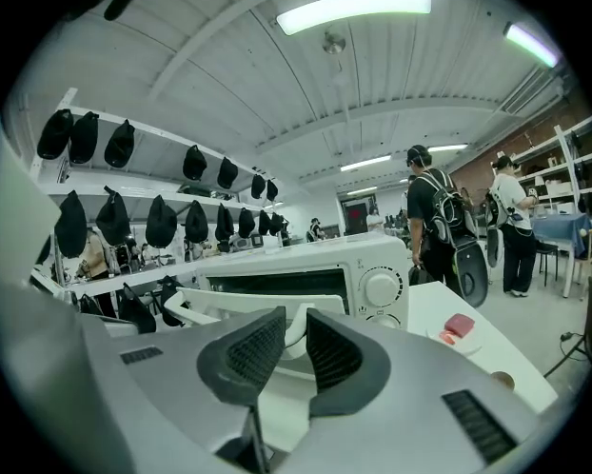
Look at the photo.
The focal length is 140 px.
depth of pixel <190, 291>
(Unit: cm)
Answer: 19.6 cm.
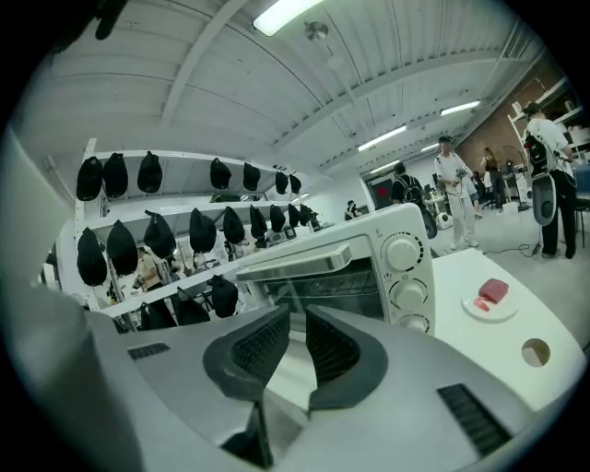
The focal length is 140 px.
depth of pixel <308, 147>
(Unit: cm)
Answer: 284.0 cm.
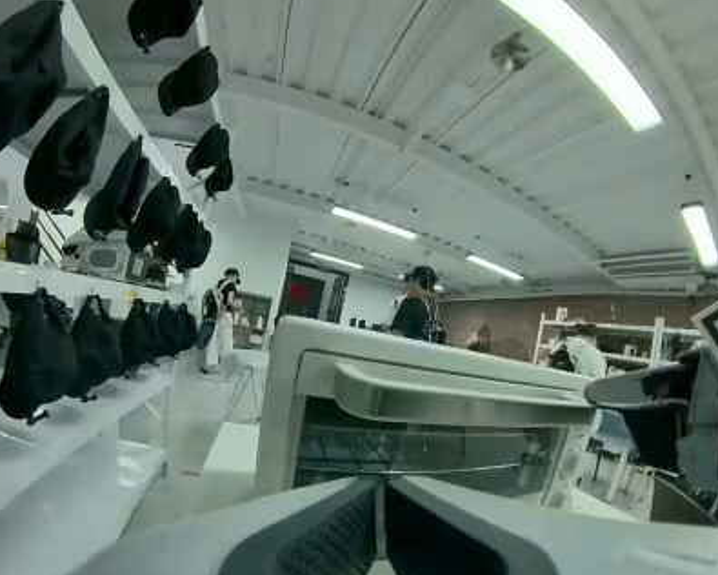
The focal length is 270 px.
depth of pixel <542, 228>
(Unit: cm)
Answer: 302.0 cm.
